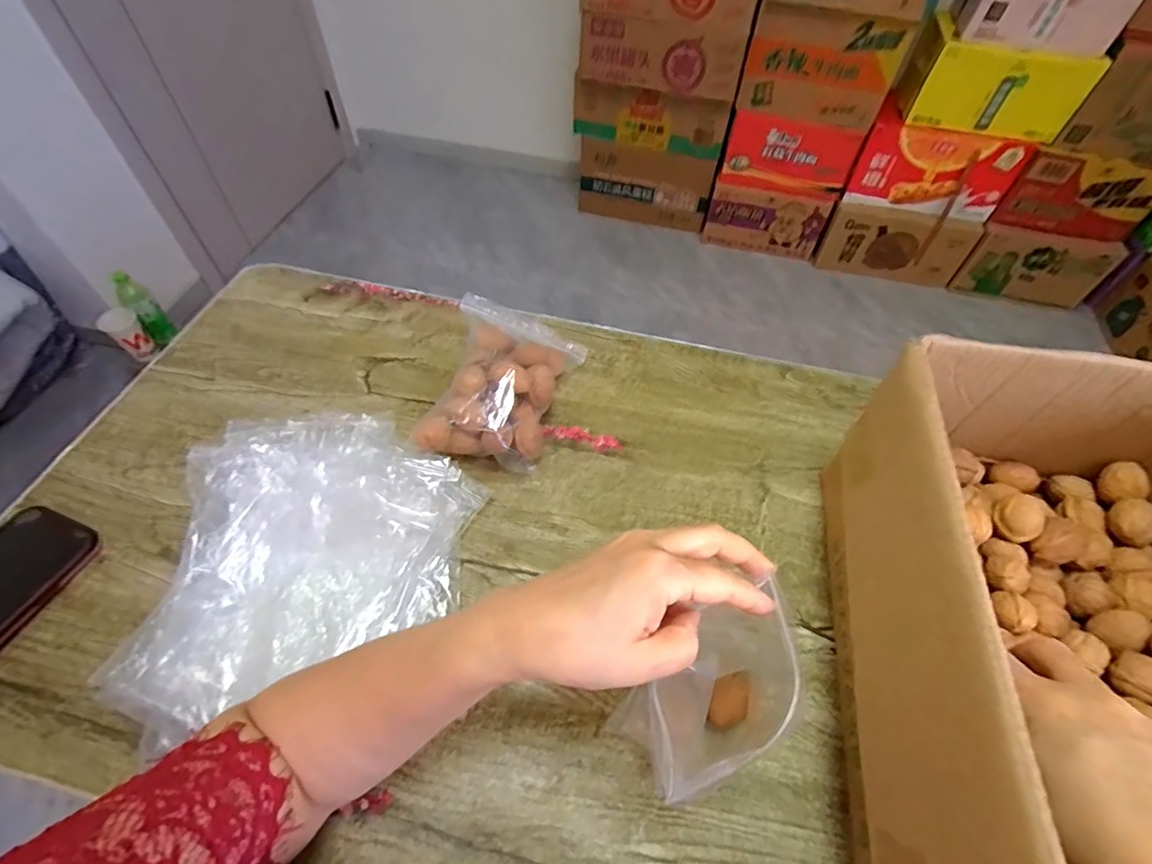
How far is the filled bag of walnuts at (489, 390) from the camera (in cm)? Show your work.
Opposite edges: (506, 307), (451, 455)
Real size: about 16.3 cm
Apparent size = sqrt((506 - 451)^2 + (455 - 307)^2) = 158 px
Focal length: about 540 px
Depth = focal length * real size / apparent size = 540 * 16.3 / 158 = 55.7 cm
